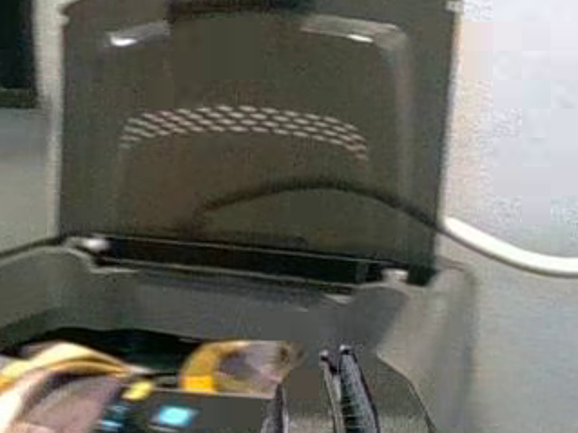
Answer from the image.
Q1. From where the camera stands, is the spot at pixel (x=2, y=13) or the spot at pixel (x=526, y=24) closer?
A1. The spot at pixel (x=526, y=24).

Q2. farther from camera: the spot at pixel (x=15, y=115) or the spot at pixel (x=254, y=98)?
A2. The spot at pixel (x=15, y=115).

Q3. Is the spot at pixel (x=98, y=37) less than 100cm away from where the picture was taken? True or false?
A3. True.

